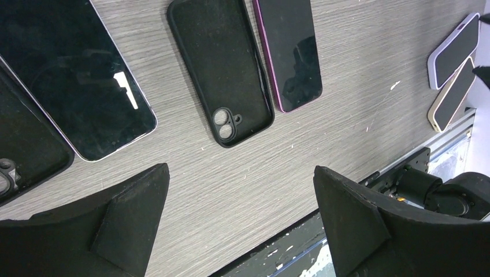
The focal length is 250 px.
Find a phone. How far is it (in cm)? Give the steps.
Location: (62, 57)
Edge pixels: (28, 93), (114, 44)
Apparent size = √((114 - 28)² + (93 - 44)²) = 99 px
Actual size ≈ 7.1 cm
Depth = focal length × actual size / apparent size = 250 × 7.1 / 99 = 17.9 cm
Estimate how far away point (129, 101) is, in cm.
21.4
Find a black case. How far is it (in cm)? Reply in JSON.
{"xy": [210, 22], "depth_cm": 23.5}
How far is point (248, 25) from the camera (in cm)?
24.9
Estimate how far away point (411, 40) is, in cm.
40.5
